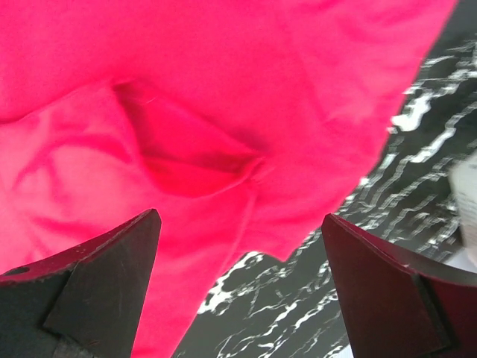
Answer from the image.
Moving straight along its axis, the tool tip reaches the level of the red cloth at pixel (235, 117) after 0.09 m.
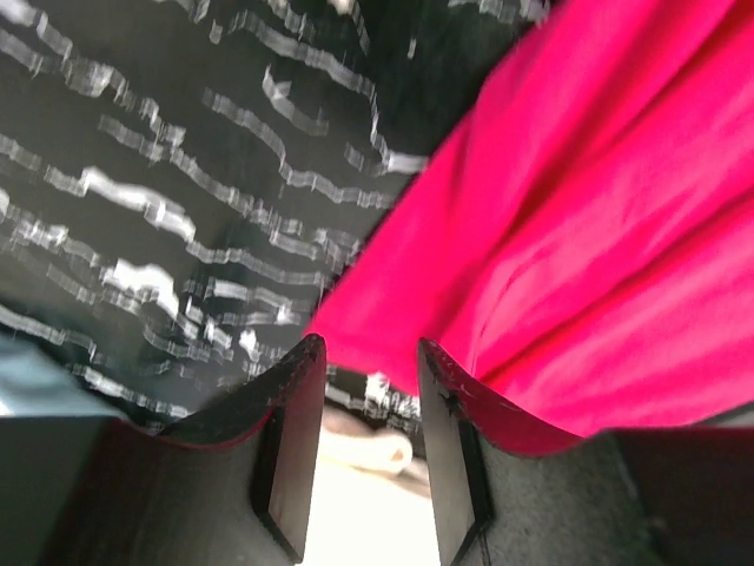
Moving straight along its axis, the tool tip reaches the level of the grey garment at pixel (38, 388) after 0.06 m.
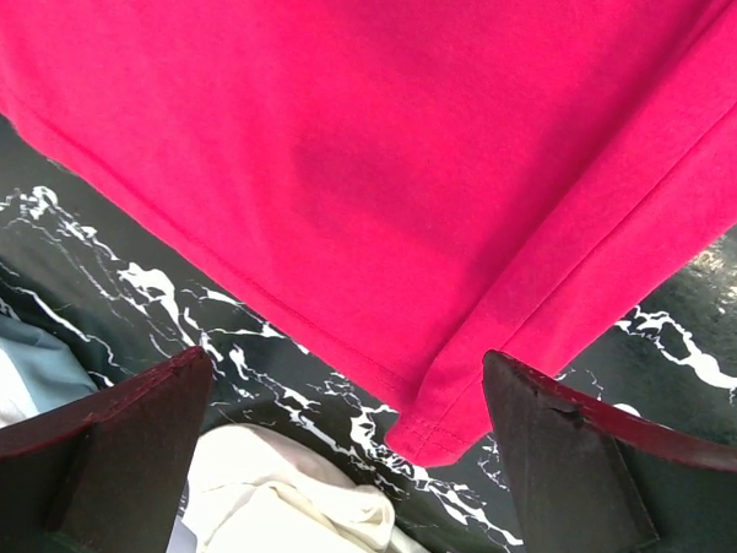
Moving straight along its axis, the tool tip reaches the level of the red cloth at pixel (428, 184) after 0.06 m.
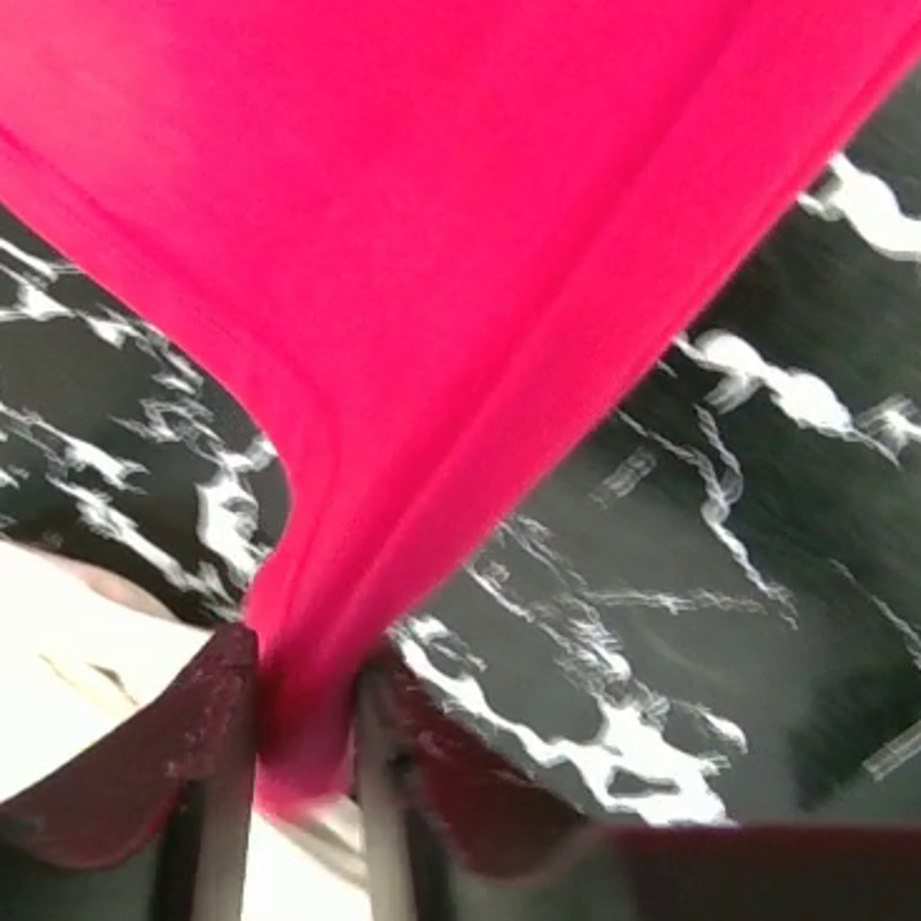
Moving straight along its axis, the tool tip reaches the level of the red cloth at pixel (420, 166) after 0.09 m.
